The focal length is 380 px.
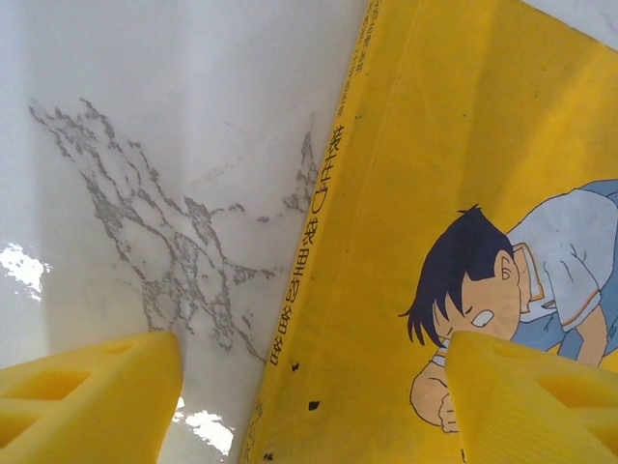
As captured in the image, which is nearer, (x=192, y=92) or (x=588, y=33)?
(x=192, y=92)

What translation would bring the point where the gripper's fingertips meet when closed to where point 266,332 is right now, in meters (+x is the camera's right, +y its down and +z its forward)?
(-0.011, -0.004, 0.000)

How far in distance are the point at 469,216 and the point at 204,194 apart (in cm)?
6.3

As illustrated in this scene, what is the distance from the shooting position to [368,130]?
0.081 meters

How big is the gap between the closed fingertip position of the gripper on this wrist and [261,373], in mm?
15

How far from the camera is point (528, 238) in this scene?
0.096 m

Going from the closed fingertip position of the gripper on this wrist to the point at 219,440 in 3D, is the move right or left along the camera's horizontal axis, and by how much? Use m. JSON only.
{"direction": "left", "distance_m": 0.024}

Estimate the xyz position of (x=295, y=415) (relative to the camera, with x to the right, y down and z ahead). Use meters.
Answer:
(-0.003, 0.043, 0.088)

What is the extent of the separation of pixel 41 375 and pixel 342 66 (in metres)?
0.090

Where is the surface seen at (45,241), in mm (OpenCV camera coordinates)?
(-55, 2, 79)

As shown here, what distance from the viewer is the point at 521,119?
0.090 m

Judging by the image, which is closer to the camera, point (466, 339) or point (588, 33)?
point (466, 339)

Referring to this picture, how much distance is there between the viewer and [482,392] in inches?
2.95

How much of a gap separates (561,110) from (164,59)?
94mm

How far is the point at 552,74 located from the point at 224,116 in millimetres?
79

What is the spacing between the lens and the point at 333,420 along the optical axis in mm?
90

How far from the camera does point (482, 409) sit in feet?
0.246

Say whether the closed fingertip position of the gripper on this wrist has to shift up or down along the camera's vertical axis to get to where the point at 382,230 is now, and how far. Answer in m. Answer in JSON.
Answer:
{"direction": "up", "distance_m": 0.030}

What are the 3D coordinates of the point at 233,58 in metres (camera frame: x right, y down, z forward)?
(-0.017, -0.038, 0.084)

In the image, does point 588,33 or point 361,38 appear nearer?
point 361,38

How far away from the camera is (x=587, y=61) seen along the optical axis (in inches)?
3.60

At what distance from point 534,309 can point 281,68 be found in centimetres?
8.9

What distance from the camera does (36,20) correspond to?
0.073 meters

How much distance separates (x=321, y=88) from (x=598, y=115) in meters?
0.071

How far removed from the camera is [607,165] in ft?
0.324
